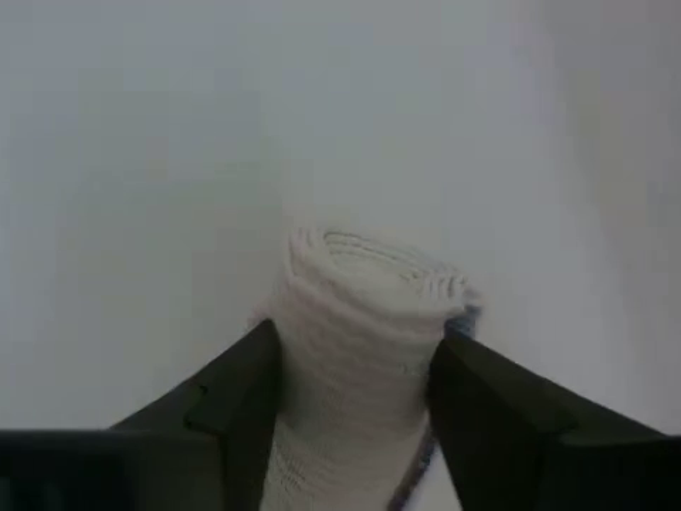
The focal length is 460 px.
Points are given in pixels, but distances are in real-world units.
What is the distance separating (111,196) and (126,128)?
0.022m

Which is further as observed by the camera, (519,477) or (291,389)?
(291,389)

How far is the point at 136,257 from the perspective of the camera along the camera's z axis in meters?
0.142

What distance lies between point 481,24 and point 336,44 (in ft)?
0.155

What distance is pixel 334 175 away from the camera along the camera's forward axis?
0.150 metres

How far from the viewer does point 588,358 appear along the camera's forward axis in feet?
0.556

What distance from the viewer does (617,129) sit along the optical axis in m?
0.160

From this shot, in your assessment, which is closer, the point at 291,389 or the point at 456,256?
the point at 291,389

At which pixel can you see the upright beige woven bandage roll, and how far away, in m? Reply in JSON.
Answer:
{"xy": [356, 354], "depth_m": 0.093}

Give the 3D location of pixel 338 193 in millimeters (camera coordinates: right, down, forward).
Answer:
(-1, -20, 150)

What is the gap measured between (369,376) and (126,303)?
0.089 meters

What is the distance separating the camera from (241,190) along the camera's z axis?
0.145 m

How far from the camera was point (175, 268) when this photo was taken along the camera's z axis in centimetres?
14.4

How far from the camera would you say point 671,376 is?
173mm

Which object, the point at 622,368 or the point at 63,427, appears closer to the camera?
the point at 63,427

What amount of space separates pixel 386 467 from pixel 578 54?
14.0 cm

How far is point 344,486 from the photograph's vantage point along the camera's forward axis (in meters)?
0.112

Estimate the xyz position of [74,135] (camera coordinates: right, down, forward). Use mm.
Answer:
(-82, -37, 135)
